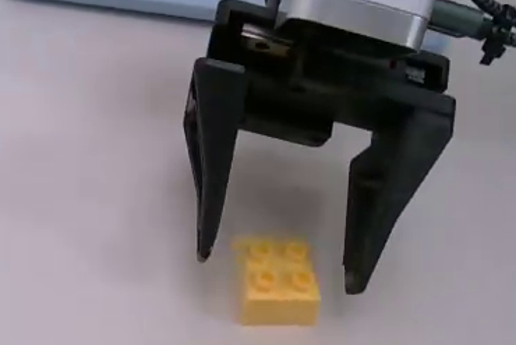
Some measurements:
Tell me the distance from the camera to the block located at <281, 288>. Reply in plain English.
The range from the camera to the block located at <281, 288> is 9.2 inches.
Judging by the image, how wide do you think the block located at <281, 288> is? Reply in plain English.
The block located at <281, 288> is roughly 1.3 inches across.
